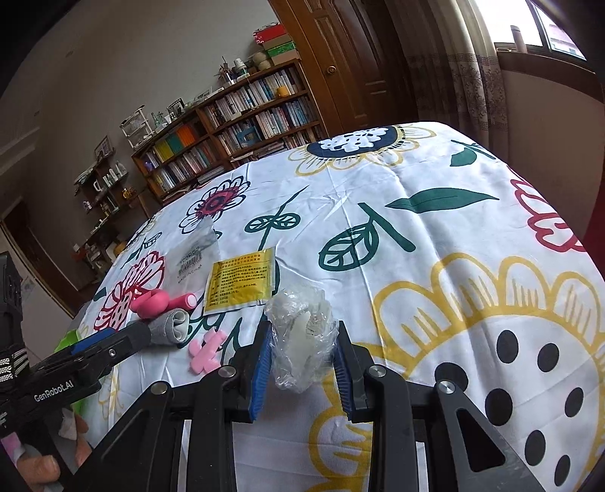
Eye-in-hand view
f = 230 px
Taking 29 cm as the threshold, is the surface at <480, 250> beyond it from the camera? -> no
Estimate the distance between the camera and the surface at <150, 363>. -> 17.3 cm
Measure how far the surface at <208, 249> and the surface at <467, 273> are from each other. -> 25.6 cm
